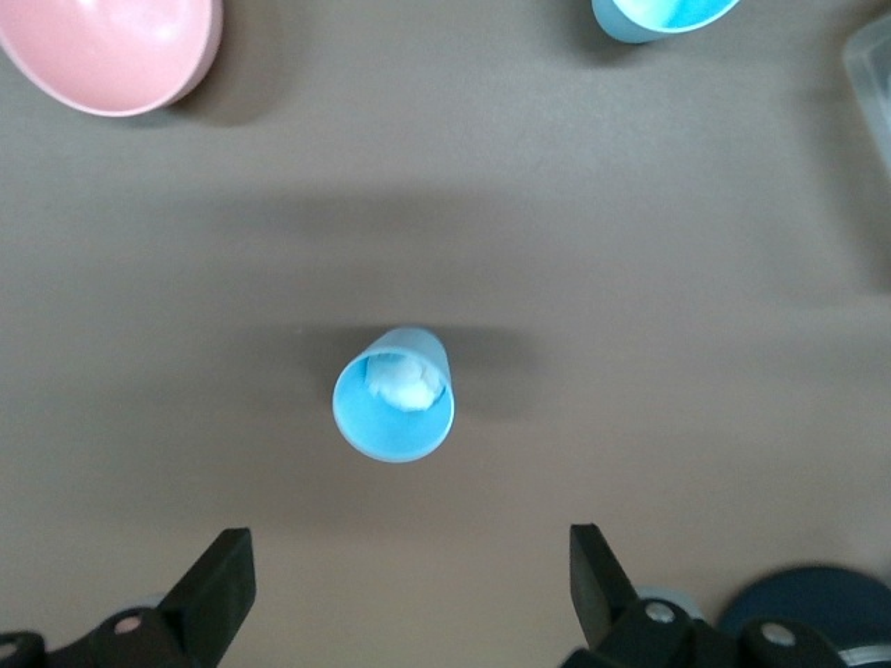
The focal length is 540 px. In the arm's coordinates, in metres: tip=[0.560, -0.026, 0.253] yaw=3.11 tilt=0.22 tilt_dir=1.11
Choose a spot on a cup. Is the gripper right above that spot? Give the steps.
Cup: pixel (394, 400)
Where the gripper would land: (462, 312)
Error right in the image ≈ -0.048 m
Error up in the image ≈ -0.060 m
Image right, in the arm's axes = (cos(yaw), sin(yaw)) = (cos(3.11), sin(3.11)) = (-1.000, 0.032)
Image up, in the arm's axes = (-sin(yaw), cos(yaw)) = (-0.032, -1.000)
Move = error right × image right + error up × image up = -0.048 × (-1.000, 0.032) + (-0.060) × (-0.032, -1.000) = (0.050, 0.058) m
Target = tip + move = (0.560, -0.026) + (0.050, 0.058) = (0.610, 0.032) m
Length of the move = √(0.050² + 0.058²) = 0.077 m
Lined up (within 0.02 m)? 0.077 ≥ 0.02, so no
